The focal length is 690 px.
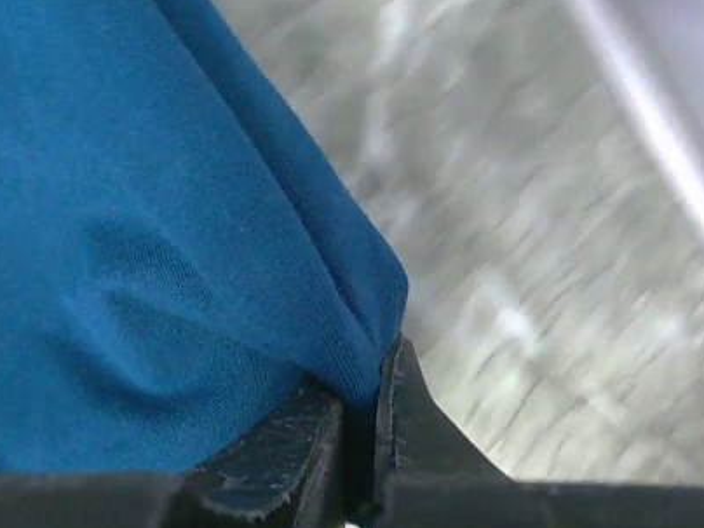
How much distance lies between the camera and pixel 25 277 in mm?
157

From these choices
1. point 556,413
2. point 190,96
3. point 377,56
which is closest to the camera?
point 190,96

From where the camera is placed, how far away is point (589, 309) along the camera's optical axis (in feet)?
0.639

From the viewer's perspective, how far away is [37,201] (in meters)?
0.154

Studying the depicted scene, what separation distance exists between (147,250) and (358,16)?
76mm

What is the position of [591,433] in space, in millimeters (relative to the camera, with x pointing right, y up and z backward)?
(74, -52, -205)

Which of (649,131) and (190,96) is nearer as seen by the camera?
(190,96)

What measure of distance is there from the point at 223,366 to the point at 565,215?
10.1 centimetres

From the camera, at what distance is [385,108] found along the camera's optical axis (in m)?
0.176

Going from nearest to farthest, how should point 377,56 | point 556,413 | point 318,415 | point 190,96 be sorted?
1. point 318,415
2. point 190,96
3. point 377,56
4. point 556,413

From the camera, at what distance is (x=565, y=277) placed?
19.2 centimetres

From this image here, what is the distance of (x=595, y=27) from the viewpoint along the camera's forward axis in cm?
17.8

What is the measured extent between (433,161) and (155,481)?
6.07 inches

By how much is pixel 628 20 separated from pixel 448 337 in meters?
0.099

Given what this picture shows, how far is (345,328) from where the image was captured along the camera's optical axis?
0.135 meters

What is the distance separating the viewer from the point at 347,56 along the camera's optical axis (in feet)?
0.564

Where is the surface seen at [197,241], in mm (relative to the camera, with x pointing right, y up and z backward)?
(-32, 5, -147)

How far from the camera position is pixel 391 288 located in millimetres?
147

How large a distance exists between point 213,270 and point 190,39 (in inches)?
1.99

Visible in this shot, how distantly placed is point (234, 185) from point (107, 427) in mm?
65

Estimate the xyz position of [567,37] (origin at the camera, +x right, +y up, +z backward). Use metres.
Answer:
(0.057, 0.059, -0.176)

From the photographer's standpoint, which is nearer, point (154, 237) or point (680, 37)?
point (154, 237)

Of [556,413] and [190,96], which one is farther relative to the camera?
[556,413]
